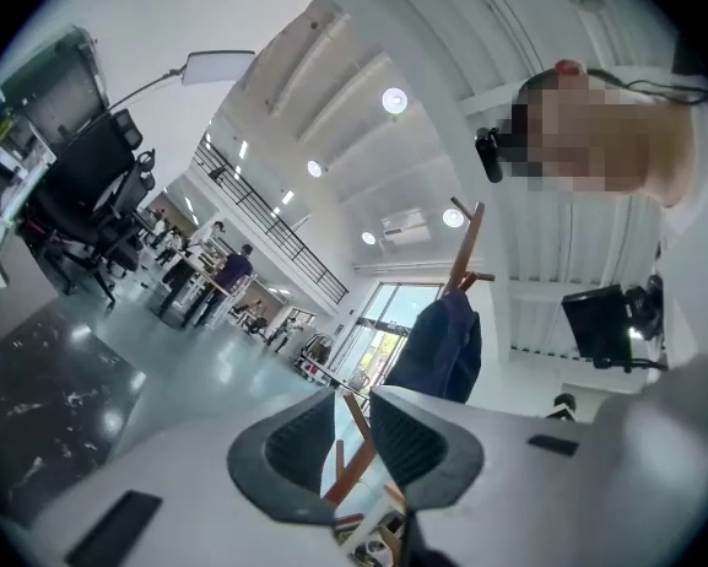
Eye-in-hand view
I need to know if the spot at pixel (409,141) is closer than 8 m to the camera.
Yes

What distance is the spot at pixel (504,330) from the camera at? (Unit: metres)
2.46 m

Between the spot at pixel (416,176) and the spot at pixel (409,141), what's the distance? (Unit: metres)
0.96 m

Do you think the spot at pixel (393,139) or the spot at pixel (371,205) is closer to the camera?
The spot at pixel (393,139)

